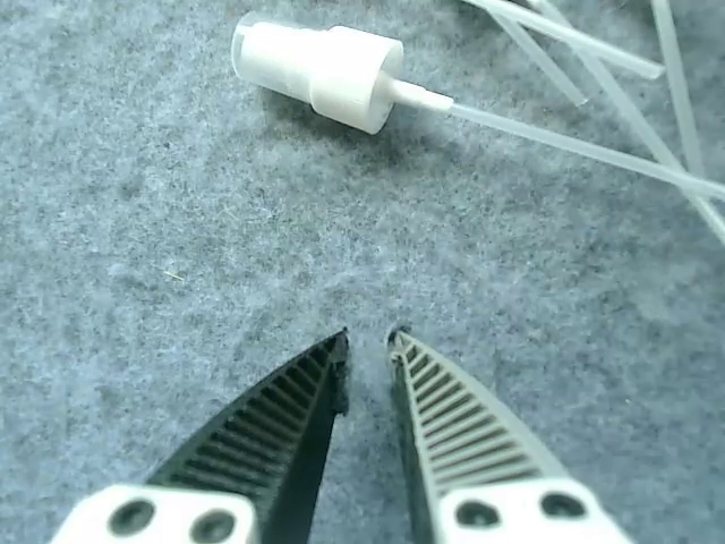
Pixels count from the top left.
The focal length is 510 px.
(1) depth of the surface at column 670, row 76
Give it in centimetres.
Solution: Roughly 12.8 cm.
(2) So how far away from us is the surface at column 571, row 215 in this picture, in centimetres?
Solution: It's about 13.0 cm away.
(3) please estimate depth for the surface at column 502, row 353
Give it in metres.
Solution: 0.131 m, roughly.
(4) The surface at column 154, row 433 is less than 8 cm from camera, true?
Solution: no
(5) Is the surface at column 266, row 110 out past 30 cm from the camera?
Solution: no
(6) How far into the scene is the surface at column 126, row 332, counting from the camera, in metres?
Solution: Approximately 0.151 m.
